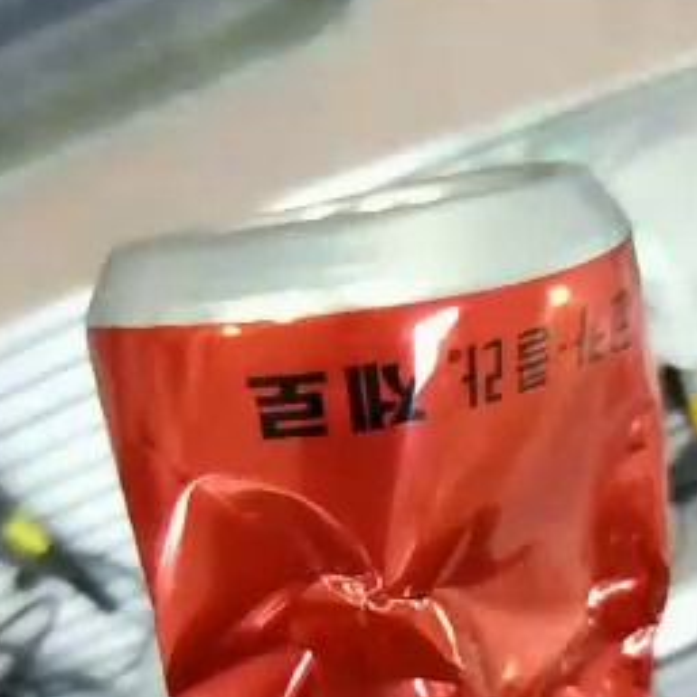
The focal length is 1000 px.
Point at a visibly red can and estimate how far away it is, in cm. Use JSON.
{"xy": [381, 402], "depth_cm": 8.4}
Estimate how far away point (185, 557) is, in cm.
9.1
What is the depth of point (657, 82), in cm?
69.3
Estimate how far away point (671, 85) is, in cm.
69.9
